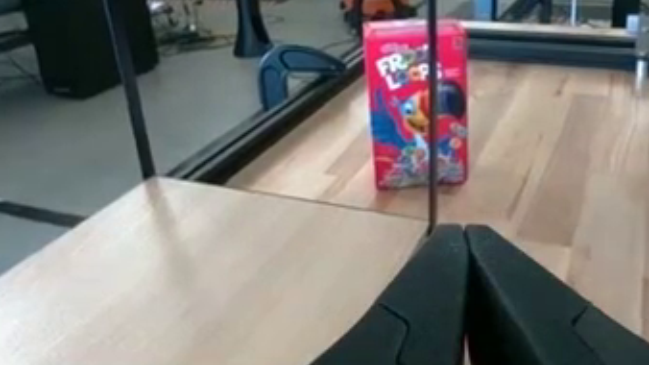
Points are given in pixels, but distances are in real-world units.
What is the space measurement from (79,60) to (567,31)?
304.5cm

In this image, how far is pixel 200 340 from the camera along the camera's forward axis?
0.286 metres

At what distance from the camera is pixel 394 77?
43.7 cm

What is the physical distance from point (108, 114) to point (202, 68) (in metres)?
0.723

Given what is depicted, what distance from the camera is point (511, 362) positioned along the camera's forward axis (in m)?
0.073

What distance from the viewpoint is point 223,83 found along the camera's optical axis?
11.406 ft

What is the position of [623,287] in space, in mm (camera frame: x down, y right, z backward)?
(61, 174, -345)

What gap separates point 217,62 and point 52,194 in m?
1.561

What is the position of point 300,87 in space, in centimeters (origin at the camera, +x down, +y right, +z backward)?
(-10.1, -2.3, -66.3)

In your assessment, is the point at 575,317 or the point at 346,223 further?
the point at 346,223

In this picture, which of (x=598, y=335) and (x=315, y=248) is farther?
(x=315, y=248)

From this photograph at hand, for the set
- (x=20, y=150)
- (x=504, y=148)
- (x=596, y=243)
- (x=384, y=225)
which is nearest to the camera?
(x=384, y=225)

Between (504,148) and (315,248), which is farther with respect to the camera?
(504,148)

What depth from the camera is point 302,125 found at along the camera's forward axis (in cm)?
61.1

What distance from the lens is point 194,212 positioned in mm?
387

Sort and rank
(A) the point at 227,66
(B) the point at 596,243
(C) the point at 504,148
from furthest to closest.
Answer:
(A) the point at 227,66 > (C) the point at 504,148 > (B) the point at 596,243

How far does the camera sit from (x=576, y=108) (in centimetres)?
57.9

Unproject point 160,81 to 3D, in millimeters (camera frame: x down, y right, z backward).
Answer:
(-564, -895, -3584)

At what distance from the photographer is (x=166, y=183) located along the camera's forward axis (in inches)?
16.72

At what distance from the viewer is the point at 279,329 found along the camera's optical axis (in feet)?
0.938

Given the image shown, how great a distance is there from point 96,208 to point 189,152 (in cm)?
48.6

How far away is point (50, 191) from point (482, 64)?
2.153 metres

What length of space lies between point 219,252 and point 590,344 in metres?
0.296
